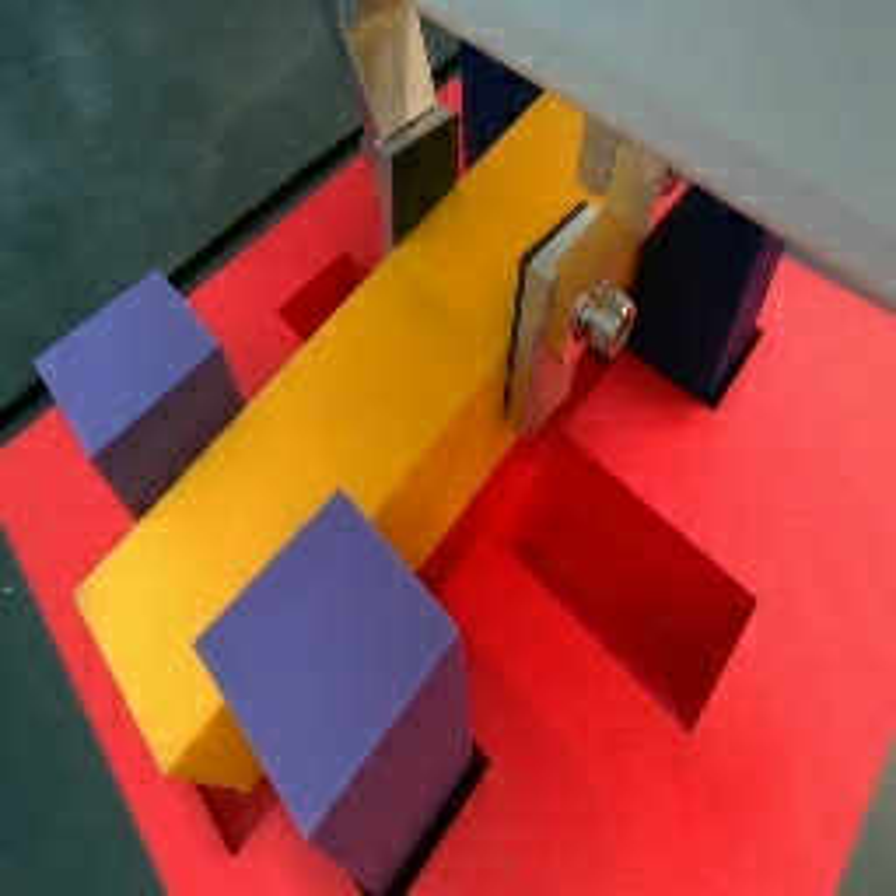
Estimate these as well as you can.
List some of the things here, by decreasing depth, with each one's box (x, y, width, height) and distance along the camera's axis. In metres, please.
1. dark blue block: [458, 42, 81, 122]; 0.171 m
2. red board with slots: [0, 161, 896, 735]; 0.162 m
3. dark blue block: [630, 189, 154, 217]; 0.145 m
4. purple block: [35, 273, 207, 241]; 0.111 m
5. purple block: [196, 494, 276, 398]; 0.081 m

